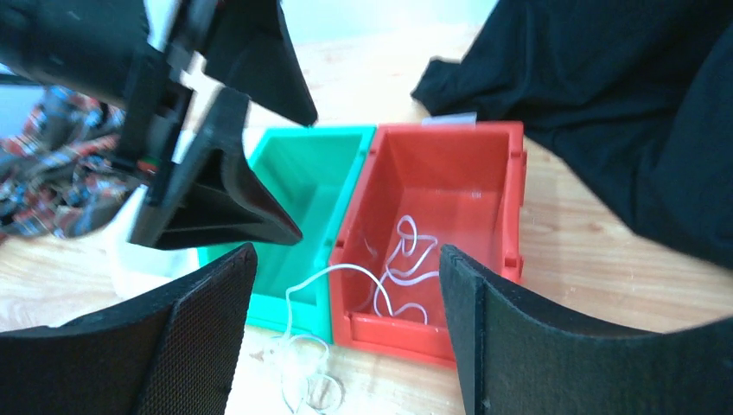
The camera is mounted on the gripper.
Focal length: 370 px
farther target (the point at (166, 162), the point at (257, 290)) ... the point at (257, 290)
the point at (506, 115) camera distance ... 36.5 cm
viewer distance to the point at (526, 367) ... 7.1 cm
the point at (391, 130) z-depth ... 32.0 cm
